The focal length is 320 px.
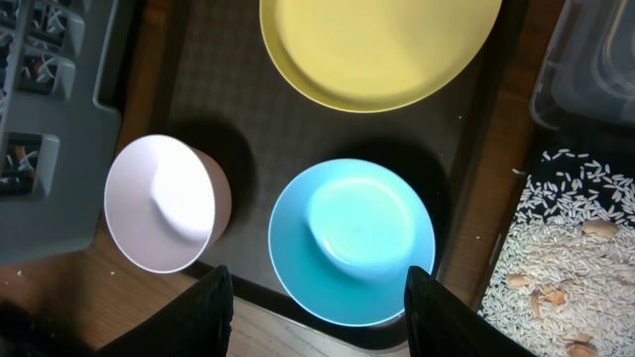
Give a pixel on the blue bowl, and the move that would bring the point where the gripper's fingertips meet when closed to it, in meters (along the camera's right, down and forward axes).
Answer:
(351, 238), offset (0.031, 0.016, 0.172)

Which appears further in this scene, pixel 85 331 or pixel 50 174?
pixel 85 331

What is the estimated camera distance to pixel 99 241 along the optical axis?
0.364 meters

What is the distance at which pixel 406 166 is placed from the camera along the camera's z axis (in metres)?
0.260

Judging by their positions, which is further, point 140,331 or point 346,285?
point 346,285

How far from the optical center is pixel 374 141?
0.266 meters

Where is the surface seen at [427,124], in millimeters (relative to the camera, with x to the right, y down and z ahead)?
(89, -41, 254)

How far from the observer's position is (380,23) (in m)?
0.261

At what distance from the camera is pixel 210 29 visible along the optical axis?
1.014 ft

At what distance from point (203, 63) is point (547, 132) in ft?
0.979

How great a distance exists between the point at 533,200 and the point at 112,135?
1.315 feet

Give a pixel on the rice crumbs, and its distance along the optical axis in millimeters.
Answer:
(561,238), 227 millimeters

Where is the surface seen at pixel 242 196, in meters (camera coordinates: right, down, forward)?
(-0.068, 0.019, 0.304)

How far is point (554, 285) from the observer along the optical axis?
226 millimetres

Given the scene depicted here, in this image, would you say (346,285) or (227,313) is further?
(346,285)

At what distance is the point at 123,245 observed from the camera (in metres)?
0.292

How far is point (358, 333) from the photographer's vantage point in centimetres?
27.2

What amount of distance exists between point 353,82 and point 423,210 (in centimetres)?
12.1

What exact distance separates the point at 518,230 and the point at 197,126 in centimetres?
29.2
